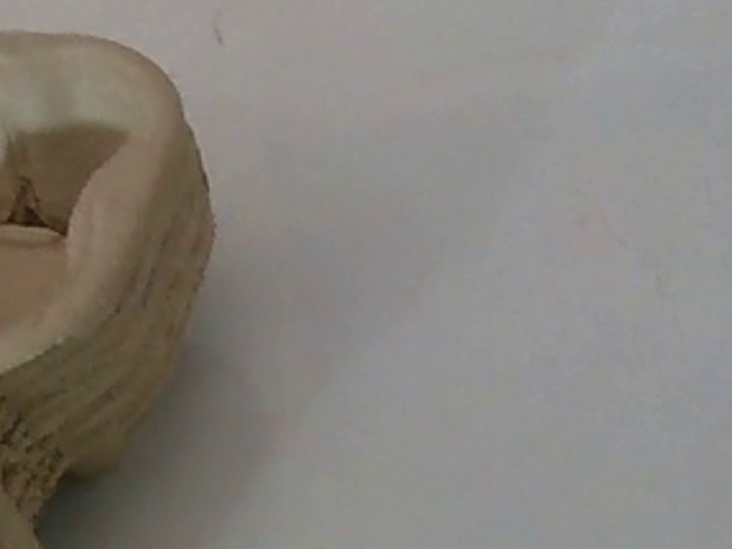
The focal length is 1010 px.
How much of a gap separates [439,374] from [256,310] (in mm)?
57

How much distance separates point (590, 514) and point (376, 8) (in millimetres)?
226

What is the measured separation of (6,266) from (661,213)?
18.8cm

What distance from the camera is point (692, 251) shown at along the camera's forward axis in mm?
295

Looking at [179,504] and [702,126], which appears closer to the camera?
[179,504]

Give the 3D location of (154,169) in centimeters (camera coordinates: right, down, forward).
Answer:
(-4.6, -2.2, 21.5)

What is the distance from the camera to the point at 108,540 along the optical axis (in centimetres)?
24.0

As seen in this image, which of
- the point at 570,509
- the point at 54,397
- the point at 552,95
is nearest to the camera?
the point at 54,397

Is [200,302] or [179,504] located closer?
[179,504]

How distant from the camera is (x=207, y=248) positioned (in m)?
0.242

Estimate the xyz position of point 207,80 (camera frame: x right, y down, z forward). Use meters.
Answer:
(-0.058, -0.071, 0.370)

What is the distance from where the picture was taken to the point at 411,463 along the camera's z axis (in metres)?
0.251

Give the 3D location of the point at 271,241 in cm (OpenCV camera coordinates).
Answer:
(-2.9, -1.0, 30.9)

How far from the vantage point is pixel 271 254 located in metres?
0.305

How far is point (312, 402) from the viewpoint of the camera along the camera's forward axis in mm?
266

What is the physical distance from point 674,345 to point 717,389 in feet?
0.055

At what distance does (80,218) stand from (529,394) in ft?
0.406

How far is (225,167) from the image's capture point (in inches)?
13.18

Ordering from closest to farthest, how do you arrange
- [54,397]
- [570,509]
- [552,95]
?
1. [54,397]
2. [570,509]
3. [552,95]

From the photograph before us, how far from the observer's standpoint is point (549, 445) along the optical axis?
252mm

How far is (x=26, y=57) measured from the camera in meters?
0.246

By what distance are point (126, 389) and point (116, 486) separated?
0.050 m

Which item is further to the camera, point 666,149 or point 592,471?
point 666,149
